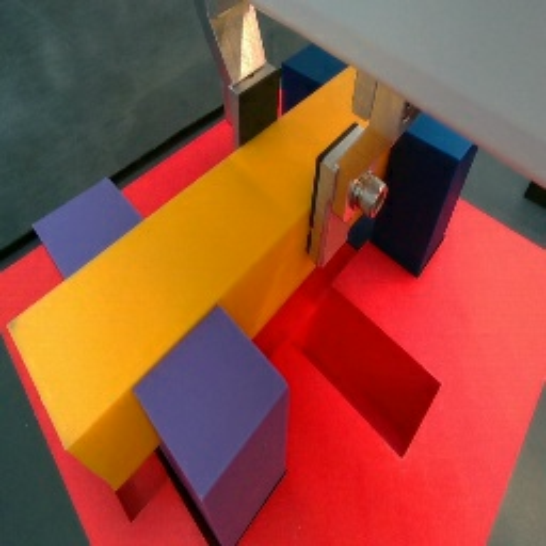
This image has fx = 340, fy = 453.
### What's the spatial distance between the spot at (x=120, y=129) and the spot at (x=340, y=184)? [meters]
They're about 0.266 m apart.

### Depth estimate for the spot at (x=207, y=470), please. [meters]
Somewhere near 0.076 m.

### depth check: the spot at (x=237, y=500) beyond the spot at (x=299, y=252)? (yes/no)
No

### How much distance lies between the spot at (x=237, y=500) and the spot at (x=299, y=252), point to point? [meters]
Around 0.069 m, point to point.

